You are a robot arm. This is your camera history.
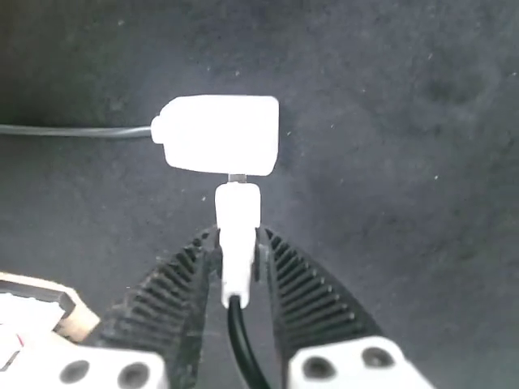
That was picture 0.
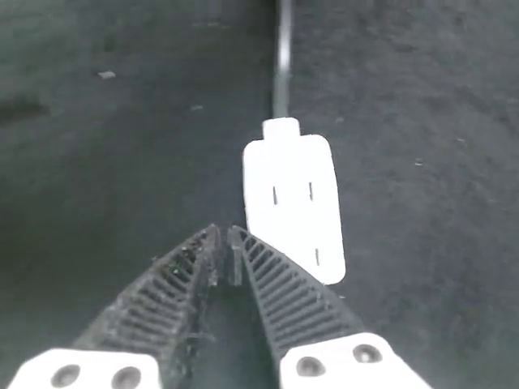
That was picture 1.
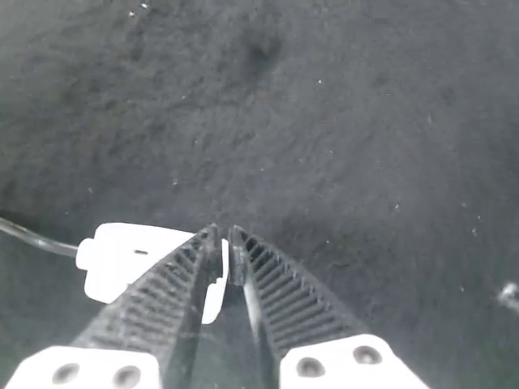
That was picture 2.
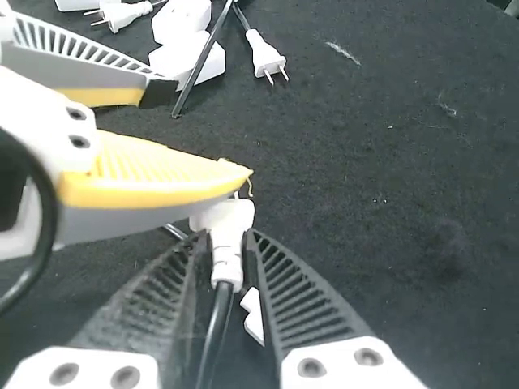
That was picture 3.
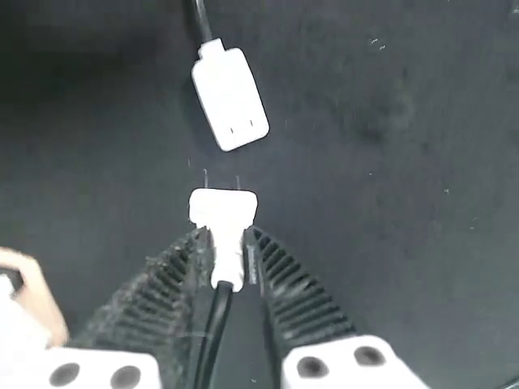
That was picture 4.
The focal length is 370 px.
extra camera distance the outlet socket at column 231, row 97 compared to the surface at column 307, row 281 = 0.104 m
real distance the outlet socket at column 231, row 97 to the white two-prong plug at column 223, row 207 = 0.092 m
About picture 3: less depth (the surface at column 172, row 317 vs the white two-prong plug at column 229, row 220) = the surface at column 172, row 317
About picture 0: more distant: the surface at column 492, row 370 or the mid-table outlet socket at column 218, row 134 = the surface at column 492, row 370
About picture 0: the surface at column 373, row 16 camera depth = 0.146 m
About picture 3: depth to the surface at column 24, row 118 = 0.079 m
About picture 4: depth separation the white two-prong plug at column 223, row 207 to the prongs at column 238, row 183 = 0.104 m
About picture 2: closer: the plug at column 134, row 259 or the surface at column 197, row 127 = the plug at column 134, row 259
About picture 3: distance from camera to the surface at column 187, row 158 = 0.120 m
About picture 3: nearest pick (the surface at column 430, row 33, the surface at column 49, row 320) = the surface at column 49, row 320
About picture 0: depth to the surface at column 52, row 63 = 0.164 m
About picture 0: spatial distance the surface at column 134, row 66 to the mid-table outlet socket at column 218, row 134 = 0.056 m
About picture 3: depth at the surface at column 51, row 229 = 0.086 m
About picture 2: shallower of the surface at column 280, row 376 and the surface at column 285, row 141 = the surface at column 280, row 376
